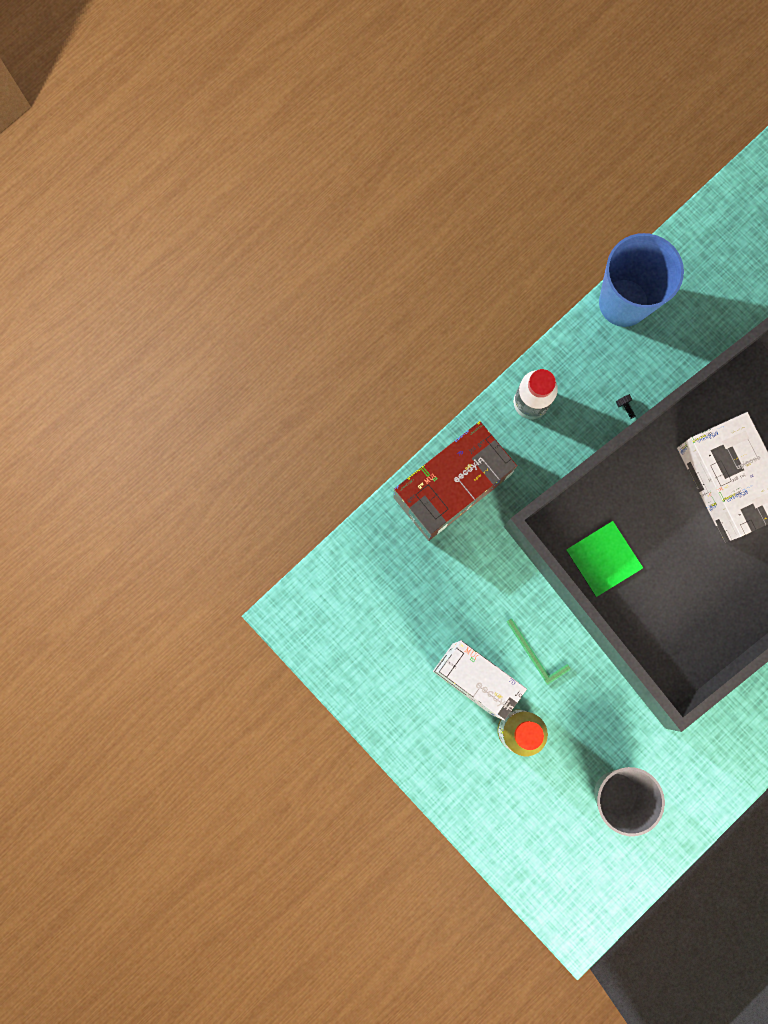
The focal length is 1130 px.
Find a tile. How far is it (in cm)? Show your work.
Pixel: (604, 559)
Opposite edges: (589, 535), (619, 582)
Size in the image = sqrt((619 - 589)^2 + (582 - 535)^2) = 56 px
Physical size: about 6.6 cm
Distance from the camera = focal length * physical size / size in the image = 1130 * 6.6 / 56 = 133.2 cm
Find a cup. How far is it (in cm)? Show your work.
Pixel: (639, 278)
Opposite edges: (599, 303), (675, 248)
Size in the image = sqrt((675 - 599)^2 + (303 - 248)^2) = 94 px
Physical size: about 11.0 cm
Distance from the camera = focal length * physical size / size in the image = 1130 * 11.0 / 94 = 132.2 cm
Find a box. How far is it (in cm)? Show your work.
Pixel: (479, 680)
Opposite edges: (445, 655), (514, 705)
Size in the image = sqrt((514 - 445)^2 + (705 - 655)^2) = 85 px
Physical size: about 8.7 cm
Distance from the camera = focal length * physical size / size in the image = 1130 * 8.7 / 85 = 115.7 cm
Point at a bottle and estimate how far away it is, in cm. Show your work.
Pixel: (535, 394)
Opposite edges: (519, 385), (551, 401)
Size in the image = sqrt((551 - 519)^2 + (401 - 385)^2) = 36 px
Physical size: about 4.1 cm
Distance from the camera = focal length * physical size / size in the image = 1130 * 4.1 / 36 = 128.7 cm
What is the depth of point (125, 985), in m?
2.099
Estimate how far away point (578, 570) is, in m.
1.335
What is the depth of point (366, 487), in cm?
222.7
